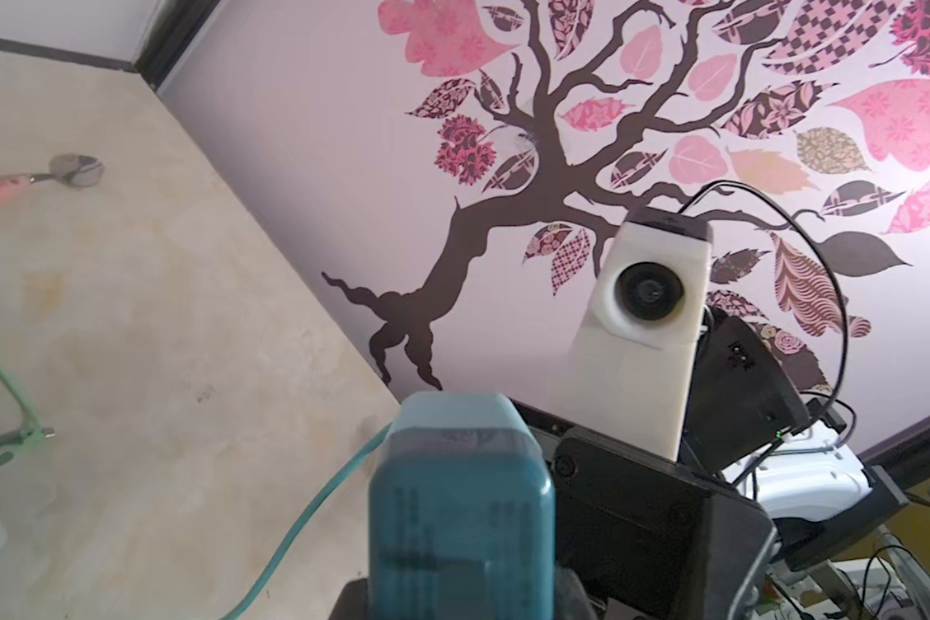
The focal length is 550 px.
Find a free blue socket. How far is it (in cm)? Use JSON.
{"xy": [472, 555], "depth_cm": 7.5}
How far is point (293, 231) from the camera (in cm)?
87.0
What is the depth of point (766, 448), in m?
0.285
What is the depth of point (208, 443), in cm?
49.9
